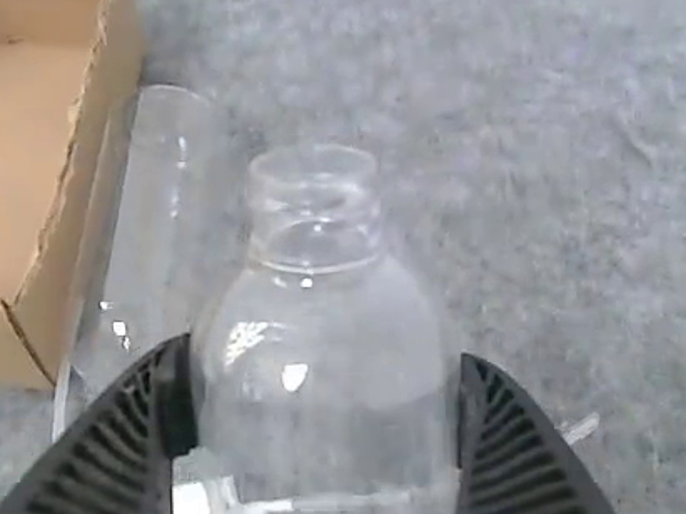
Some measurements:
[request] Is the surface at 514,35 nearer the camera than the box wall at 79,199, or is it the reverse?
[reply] the box wall at 79,199
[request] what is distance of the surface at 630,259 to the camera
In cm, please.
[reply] 27.9 cm
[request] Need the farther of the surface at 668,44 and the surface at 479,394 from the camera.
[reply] the surface at 668,44
